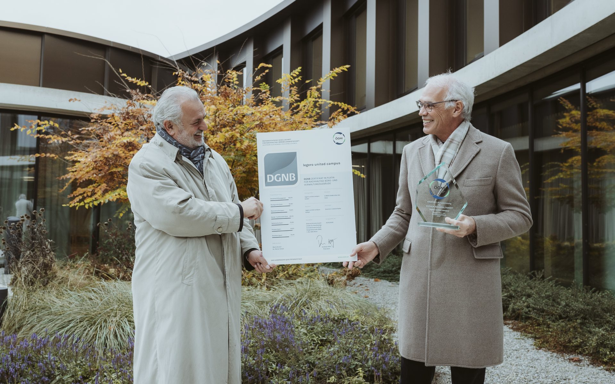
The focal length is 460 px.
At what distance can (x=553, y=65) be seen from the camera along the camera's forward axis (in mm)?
6168

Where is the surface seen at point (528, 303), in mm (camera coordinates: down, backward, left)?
(1387, -5688, -2751)

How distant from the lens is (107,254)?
9953 millimetres

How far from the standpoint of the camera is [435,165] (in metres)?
2.19

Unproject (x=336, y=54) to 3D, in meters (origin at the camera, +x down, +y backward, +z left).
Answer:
(-3.70, -12.28, -0.77)

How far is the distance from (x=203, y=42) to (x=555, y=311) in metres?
14.9

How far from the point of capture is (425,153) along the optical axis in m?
2.28

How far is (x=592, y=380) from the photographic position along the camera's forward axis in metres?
4.00

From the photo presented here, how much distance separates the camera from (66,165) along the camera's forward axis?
38.2ft

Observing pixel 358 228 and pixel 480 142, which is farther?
pixel 358 228

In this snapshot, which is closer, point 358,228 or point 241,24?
point 358,228

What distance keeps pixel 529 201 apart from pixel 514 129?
1179 millimetres

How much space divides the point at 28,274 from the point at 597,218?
24.5 feet

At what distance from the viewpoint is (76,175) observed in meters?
6.71

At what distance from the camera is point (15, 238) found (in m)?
6.88

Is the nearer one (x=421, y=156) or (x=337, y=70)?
(x=421, y=156)

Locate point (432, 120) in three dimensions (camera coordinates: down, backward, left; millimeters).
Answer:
(-342, -2180, -599)

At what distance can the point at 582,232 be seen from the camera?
232 inches

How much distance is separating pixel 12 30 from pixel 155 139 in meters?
13.3

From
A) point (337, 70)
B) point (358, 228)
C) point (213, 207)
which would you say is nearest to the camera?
point (213, 207)

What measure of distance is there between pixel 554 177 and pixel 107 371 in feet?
19.8

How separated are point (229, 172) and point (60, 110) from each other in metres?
10.6

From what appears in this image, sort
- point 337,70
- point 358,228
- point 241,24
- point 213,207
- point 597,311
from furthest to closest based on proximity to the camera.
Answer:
point 241,24 > point 358,228 > point 337,70 > point 597,311 > point 213,207
